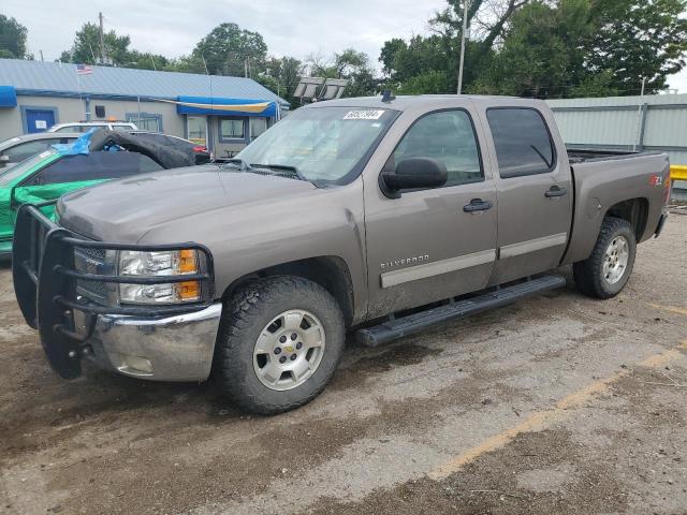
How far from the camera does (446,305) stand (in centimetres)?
448

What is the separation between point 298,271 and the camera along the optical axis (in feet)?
12.2

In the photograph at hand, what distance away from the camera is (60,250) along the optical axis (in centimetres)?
311

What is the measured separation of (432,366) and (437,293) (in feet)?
1.76

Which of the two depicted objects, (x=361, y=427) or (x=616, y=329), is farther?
(x=616, y=329)

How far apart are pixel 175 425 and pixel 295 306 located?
3.24ft

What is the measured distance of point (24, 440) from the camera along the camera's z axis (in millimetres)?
3244

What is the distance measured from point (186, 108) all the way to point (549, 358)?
25.1 m

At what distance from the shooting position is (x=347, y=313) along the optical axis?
151 inches

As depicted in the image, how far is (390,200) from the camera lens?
150 inches

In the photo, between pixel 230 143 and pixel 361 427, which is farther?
pixel 230 143

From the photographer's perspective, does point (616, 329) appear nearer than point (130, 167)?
Yes

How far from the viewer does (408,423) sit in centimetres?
347

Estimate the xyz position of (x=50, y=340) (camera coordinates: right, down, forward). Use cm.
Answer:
(-157, 45, 319)

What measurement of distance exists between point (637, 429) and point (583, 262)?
2521mm

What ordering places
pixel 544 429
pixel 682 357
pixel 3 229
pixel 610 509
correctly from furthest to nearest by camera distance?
pixel 3 229, pixel 682 357, pixel 544 429, pixel 610 509

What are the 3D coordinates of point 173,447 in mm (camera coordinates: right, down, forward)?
(-915, 1025, 3193)

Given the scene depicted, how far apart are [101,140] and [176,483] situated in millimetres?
6252

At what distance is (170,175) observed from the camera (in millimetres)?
4117

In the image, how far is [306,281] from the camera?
3.51m

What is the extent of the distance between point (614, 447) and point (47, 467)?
9.74 ft

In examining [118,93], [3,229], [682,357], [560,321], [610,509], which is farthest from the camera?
[118,93]

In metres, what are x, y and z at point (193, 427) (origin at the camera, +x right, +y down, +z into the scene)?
(-0.86, 0.98, 3.42)
